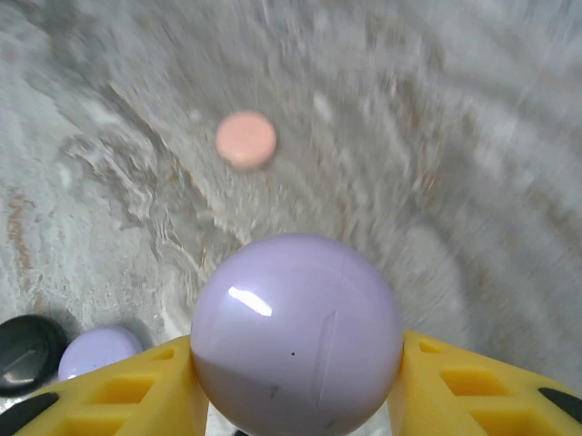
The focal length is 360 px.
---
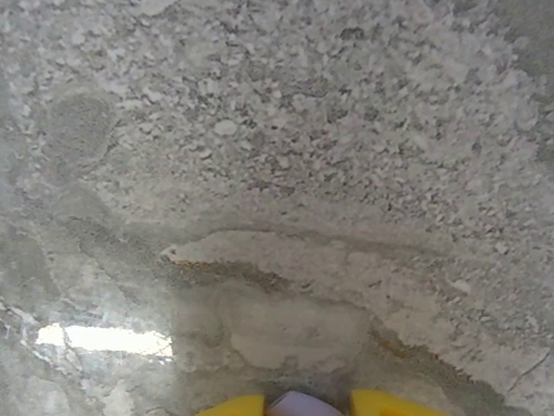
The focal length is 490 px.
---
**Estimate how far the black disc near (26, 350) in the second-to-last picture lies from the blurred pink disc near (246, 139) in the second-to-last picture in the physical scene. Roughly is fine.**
My estimate is 8 inches.

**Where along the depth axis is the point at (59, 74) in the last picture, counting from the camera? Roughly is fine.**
About 3 inches.

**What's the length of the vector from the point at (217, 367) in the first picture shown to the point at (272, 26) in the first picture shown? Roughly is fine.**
Just about 14 inches.

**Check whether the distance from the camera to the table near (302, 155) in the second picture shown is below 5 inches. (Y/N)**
Y.

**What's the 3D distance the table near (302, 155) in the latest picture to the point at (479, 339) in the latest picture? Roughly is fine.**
Around 2 inches, point to point.

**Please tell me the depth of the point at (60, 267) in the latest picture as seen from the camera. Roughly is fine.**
Depth: 3 inches.

